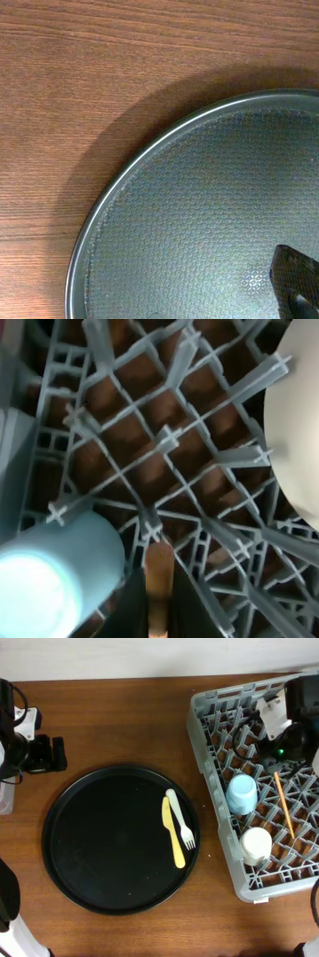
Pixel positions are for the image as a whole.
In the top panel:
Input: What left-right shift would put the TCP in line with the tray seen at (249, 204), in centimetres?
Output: About 10.8 centimetres right.
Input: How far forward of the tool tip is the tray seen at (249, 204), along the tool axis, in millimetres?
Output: Approx. 151 millimetres.
